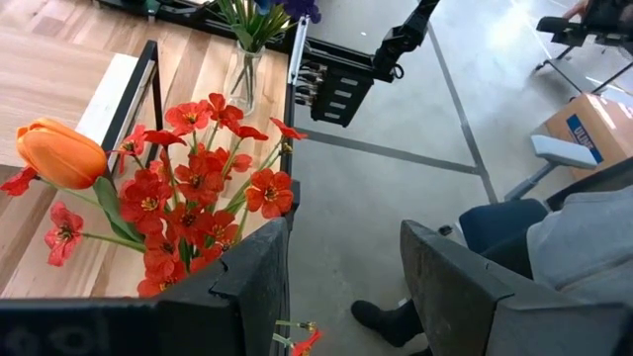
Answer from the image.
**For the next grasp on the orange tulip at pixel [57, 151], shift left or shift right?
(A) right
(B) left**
(B)

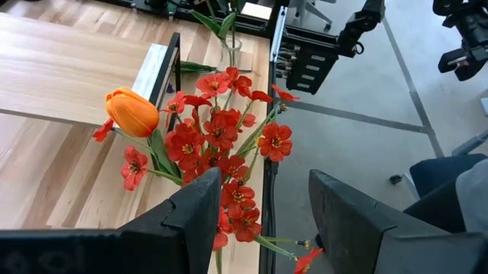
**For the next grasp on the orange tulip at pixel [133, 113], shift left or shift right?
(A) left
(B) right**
(A)

